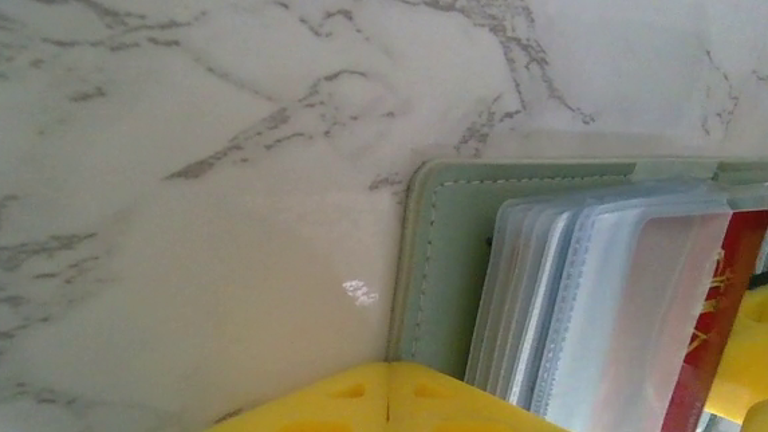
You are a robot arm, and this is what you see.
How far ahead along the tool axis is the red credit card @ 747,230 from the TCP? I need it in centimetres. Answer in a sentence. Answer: Looking down the gripper's axis, the fingertips are behind the red credit card @ 747,230 by 3.8 centimetres.
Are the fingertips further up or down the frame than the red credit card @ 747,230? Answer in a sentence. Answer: The fingertips are further down in the frame.
